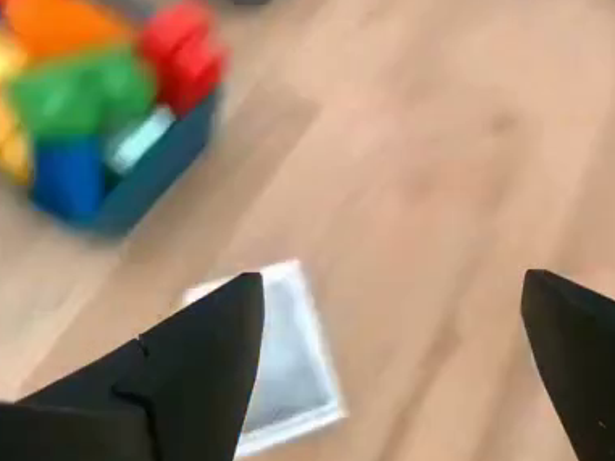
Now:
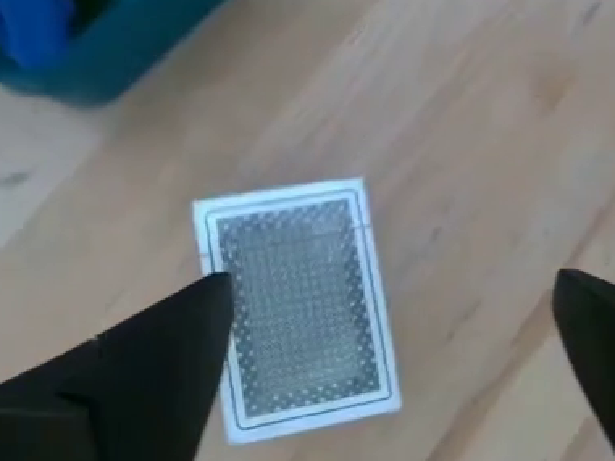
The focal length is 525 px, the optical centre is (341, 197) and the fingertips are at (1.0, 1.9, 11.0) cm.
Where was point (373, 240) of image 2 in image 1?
[313, 304]
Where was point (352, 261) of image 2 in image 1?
[298, 320]
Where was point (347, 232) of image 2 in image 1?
[292, 302]
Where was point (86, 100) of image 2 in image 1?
[108, 238]
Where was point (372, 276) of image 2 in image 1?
[314, 328]
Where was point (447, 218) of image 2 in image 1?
[363, 285]
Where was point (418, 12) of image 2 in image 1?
[321, 152]
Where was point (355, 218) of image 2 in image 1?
[296, 292]
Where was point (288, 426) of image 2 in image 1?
[265, 440]
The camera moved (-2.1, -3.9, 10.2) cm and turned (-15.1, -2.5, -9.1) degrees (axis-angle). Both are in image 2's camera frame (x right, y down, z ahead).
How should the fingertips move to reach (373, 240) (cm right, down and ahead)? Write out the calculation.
In image 1: (313, 304)
Lens distortion: small
Corrected for the turn = (313, 304) rotated by (15.1, 2.5, 9.1) degrees = (331, 161)
Shift in y = 161 − 240 = -79 px
Pixels from centre = 161 − 197 = -36 px
Depth = (focal length × move down − pixels from centre × move ahead) / shift = (525 × (-3.9) − (-36) × 10.2) / (-79) = (-2047.5 − (-367.2)) / (-79) = -1680.3 / (-79) = 21.3 cm
Right of the camera = (x − centre x) × depth / focal length = (373 − 341) × 21.3 / 525 = 1.3 cm
Down from the camera = (y − centre y) × depth / focal length = (240 − 197) × 21.3 / 525 = 1.7 cm
Offset = (right, down, depth) − fingertips = (1.3, 1.7, 21.3) − (1.0, 1.9, 11.0) = (0.3, -0.2, 10.3) cm
Between the fingers? no
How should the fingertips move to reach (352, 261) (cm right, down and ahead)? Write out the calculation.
In image 1: (298, 320)
Lens distortion: small
Corrected for the turn = (298, 320) rotated by (15.1, 2.5, 9.1) degrees = (314, 174)
Shift in y = 174 − 261 = -87 px
Pixels from centre = 174 − 197 = -23 px
Depth = (focal length × move down − pixels from centre × move ahead) / shift = (525 × (-3.9) − (-23) × 10.2) / (-87) = (-2047.5 − (-234.6)) / (-87) = -1812.9 / (-87) = 20.8 cm
Right of the camera = (x − centre x) × depth / focal length = (352 − 341) × 20.8 / 525 = 0.4 cm
Down from the camera = (y − centre y) × depth / focal length = (261 − 197) × 20.8 / 525 = 2.5 cm
Offset = (right, down, depth) − fingertips = (0.4, 2.5, 20.8) − (1.0, 1.9, 11.0) = (-0.6, 0.6, 9.8) cm
Between the fingers? no
